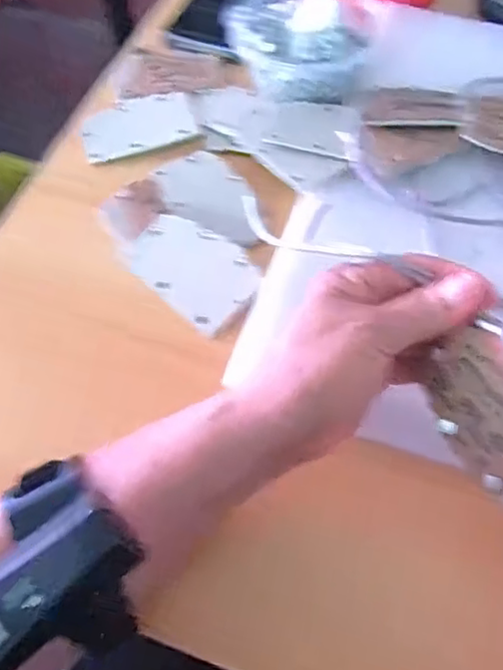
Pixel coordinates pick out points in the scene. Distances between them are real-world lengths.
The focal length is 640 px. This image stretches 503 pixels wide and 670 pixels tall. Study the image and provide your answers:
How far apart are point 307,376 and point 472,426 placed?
0.266 feet

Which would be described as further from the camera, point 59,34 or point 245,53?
point 59,34

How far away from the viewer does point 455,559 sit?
30.9 centimetres

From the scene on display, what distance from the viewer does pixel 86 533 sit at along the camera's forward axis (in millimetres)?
232

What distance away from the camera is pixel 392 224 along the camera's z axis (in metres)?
0.411

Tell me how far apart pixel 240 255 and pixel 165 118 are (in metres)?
0.142

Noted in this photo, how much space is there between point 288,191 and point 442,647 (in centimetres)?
27.6

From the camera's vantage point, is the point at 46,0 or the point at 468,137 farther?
the point at 46,0

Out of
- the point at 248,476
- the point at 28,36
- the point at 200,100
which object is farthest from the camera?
the point at 28,36

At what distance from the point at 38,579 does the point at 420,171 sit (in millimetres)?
335

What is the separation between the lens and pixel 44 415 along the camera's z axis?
0.666 metres

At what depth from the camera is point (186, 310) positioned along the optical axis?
0.388 meters

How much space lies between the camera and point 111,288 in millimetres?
644

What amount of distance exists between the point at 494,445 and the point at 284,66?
0.976 ft

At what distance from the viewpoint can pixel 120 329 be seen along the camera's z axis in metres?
0.662

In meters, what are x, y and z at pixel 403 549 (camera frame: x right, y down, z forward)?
(0.073, 0.104, 0.316)

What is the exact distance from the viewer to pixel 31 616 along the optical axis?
0.228 meters

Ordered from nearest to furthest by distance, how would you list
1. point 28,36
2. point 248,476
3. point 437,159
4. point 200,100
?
1. point 248,476
2. point 437,159
3. point 200,100
4. point 28,36

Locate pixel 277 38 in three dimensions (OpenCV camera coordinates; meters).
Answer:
(0.019, -0.208, 0.441)

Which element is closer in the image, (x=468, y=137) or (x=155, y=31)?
(x=468, y=137)

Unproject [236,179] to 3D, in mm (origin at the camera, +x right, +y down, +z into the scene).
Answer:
(-11, -107, 435)

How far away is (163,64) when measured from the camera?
0.516m

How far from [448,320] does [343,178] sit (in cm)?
16.4
